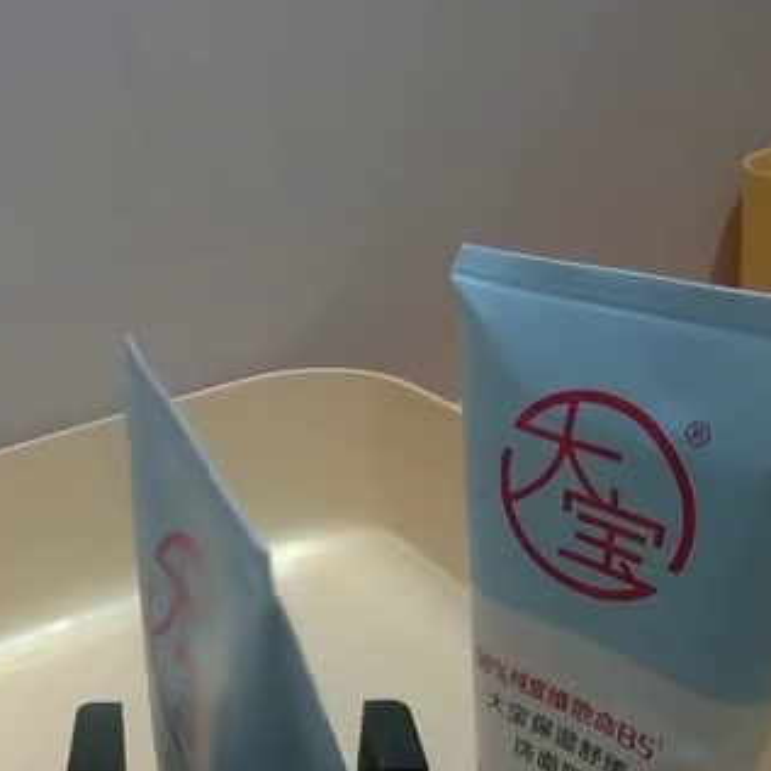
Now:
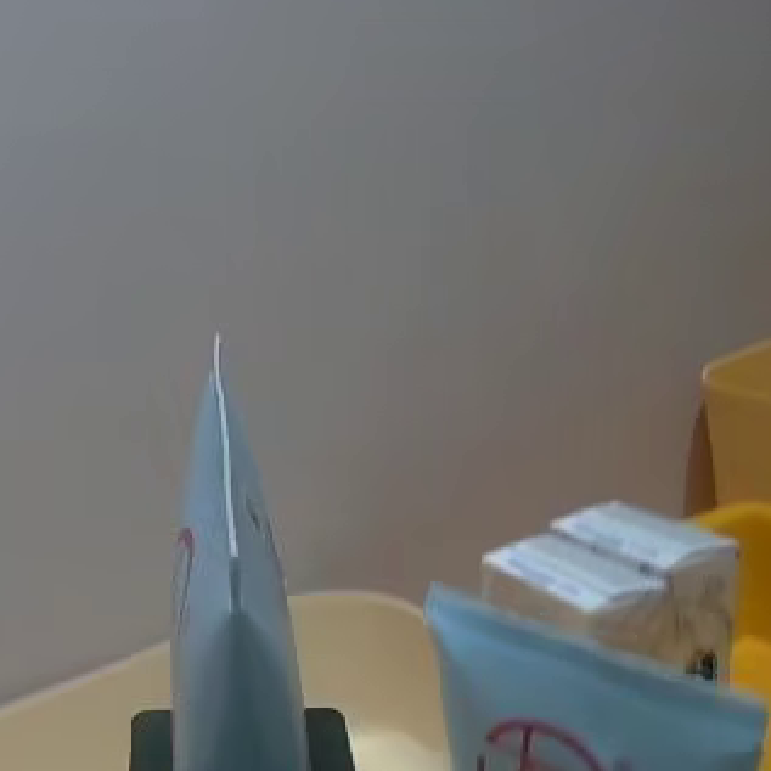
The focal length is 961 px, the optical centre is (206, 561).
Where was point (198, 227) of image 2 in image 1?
out of view
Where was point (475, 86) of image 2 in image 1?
out of view
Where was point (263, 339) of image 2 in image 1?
[259, 57]
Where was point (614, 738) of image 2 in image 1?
[689, 392]
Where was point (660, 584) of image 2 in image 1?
hidden
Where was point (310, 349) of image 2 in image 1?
[312, 76]
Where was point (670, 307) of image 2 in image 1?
[716, 78]
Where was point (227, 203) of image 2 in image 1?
out of view
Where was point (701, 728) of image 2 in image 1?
out of view
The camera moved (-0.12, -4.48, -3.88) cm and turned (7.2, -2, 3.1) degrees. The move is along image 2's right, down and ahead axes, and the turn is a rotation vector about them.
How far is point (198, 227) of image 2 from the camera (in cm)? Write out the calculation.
Same point in image 1: out of view, so can't triangulate
Depth by eye ≈ 37.1 cm
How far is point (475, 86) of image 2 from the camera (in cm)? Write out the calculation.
Same point in image 1: out of view, so can't triangulate
Depth by eye ≈ 39.4 cm
